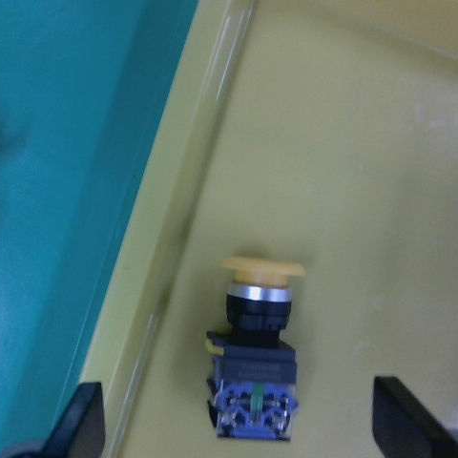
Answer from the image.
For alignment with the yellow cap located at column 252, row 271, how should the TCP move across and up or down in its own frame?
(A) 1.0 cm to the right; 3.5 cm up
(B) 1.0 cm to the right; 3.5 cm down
A

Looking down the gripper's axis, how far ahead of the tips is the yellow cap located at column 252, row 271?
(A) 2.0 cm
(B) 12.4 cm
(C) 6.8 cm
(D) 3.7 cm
D

